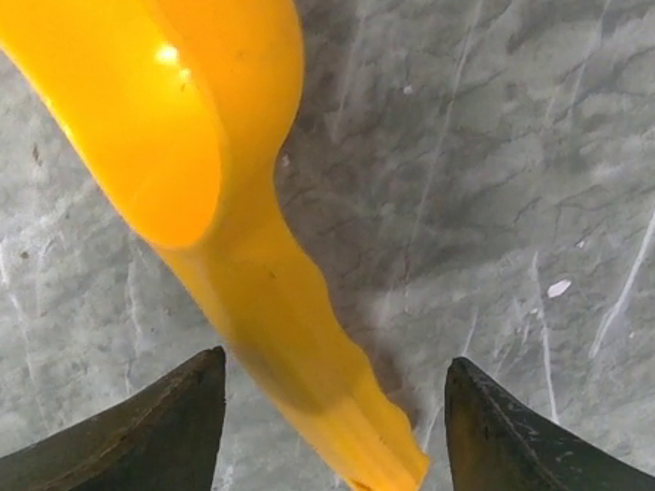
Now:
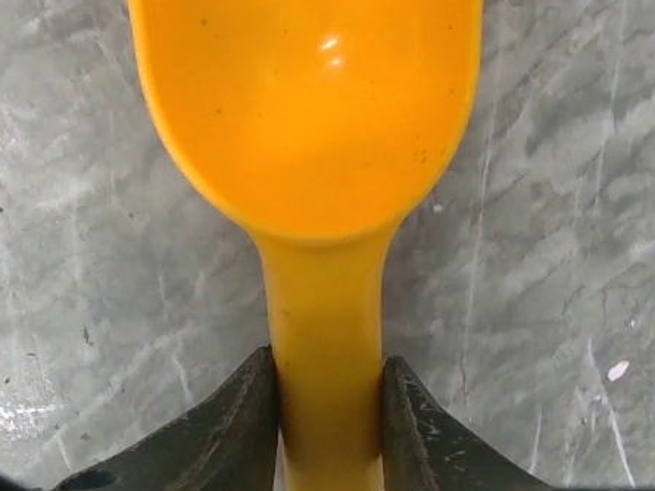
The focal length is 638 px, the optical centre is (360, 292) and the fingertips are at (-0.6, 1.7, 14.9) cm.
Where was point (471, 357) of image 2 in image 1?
[417, 248]
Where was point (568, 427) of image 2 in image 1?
[500, 334]
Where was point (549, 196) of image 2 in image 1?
[522, 99]
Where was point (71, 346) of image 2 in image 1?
[19, 160]
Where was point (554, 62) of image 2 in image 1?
out of view
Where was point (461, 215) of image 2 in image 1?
[430, 102]
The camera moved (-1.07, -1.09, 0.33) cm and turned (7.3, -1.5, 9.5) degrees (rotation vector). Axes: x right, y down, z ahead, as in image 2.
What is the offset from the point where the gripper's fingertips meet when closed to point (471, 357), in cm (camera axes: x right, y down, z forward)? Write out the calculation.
In image 1: (417, 248)
Lens distortion: small
With the camera's turn undone = (417, 248) rotated by (-7.3, 1.5, -9.5) degrees = (432, 319)
Shift in x = 432 - 471 = -39 px
Pixels from centre = 432 - 360 = 72 px
Depth = (focal length × move right - pixels from centre × move ahead) / shift = (638 × (-1.07) - 72 × 0.33) / (-39) = (-682.66 - 23.76) / (-39) = -706.42 / (-39) = 18.1 cm
Right of the camera = (x - centre x) × depth / focal length = (471 - 360) × 18.1 / 638 = 3.1 cm
Down from the camera = (y - centre y) × depth / focal length = (357 - 292) × 18.1 / 638 = 1.8 cm
From the fingertips = (right, down, depth) - fingertips = (3.1, 1.8, 18.1) - (-0.6, 1.7, 14.9) = (3.7, 0.1, 3.2) cm
Would closing now pinch that exact spot? no
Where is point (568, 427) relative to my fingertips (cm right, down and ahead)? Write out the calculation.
In image 1: (500, 334)
Lens distortion: small
With the camera's turn undone = (500, 334) rotated by (-7.3, 1.5, -9.5) degrees = (532, 391)
Shift in x = 532 - 568 = -36 px
Pixels from centre = 532 - 360 = 172 px
Depth = (focal length × move right - pixels from centre × move ahead) / shift = (638 × (-1.07) - 172 × 0.33) / (-36) = (-682.66 - 56.76) / (-36) = -739.42 / (-36) = 20.5 cm
Right of the camera = (x - centre x) × depth / focal length = (568 - 360) × 20.5 / 638 = 6.7 cm
Down from the camera = (y - centre y) × depth / focal length = (427 - 292) × 20.5 / 638 = 4.3 cm
From the fingertips = (right, down, depth) - fingertips = (6.7, 4.3, 20.5) - (-0.6, 1.7, 14.9) = (7.3, 2.6, 5.6) cm
Would closing now pinch that exact spot? no
